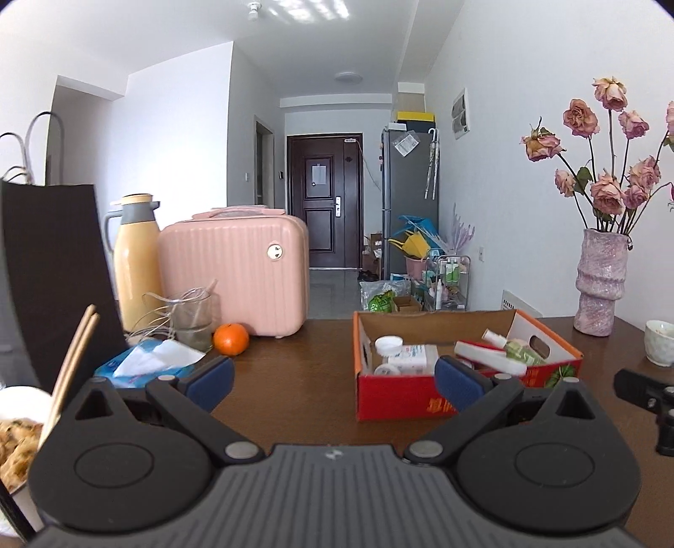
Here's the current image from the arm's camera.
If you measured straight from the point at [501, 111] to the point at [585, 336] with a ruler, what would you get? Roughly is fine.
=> About 55 inches.
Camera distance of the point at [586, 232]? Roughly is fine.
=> About 21 inches.
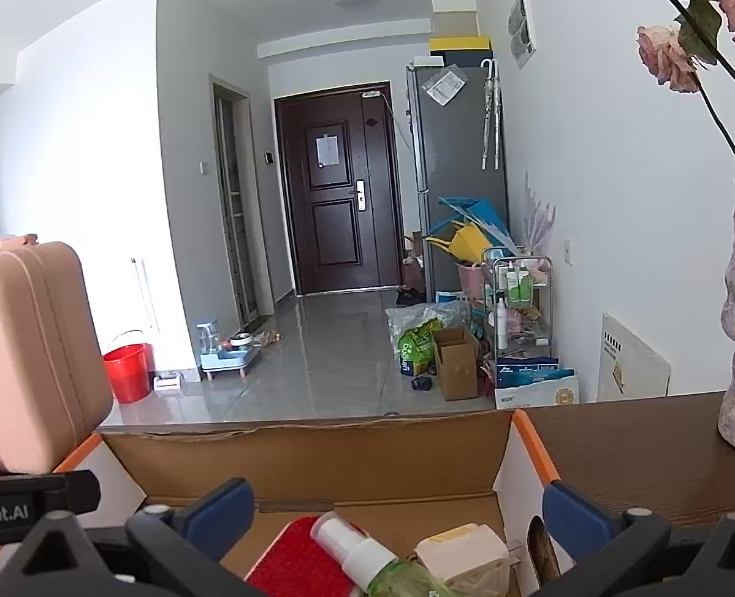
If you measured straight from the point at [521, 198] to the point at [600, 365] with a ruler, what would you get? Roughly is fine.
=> About 52 inches.
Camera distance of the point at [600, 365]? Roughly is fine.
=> About 49 inches.
